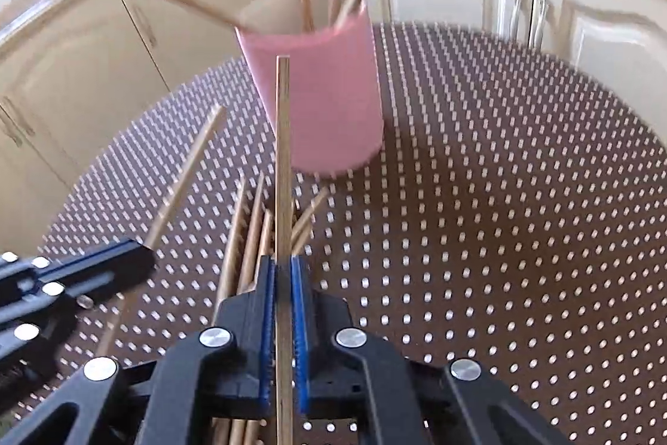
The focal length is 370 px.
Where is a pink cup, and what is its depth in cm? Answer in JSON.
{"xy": [334, 87], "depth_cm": 20.7}
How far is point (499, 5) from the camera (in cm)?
50.9
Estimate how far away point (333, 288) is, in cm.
20.6
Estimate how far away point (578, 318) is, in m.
0.145
